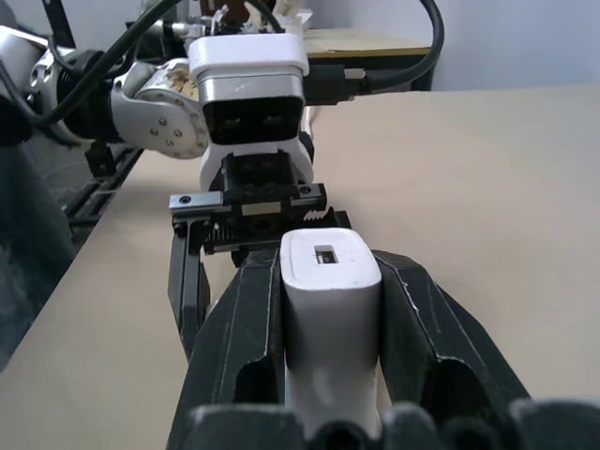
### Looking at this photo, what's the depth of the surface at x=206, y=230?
Maybe 0.176 meters.

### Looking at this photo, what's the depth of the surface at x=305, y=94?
Maybe 0.168 meters.

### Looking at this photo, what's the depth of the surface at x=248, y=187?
Maybe 0.174 meters.

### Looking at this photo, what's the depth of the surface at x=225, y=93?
Maybe 0.142 meters.

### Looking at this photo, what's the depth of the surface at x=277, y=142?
Maybe 0.188 meters.

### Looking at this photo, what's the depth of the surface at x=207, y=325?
Maybe 0.064 meters.

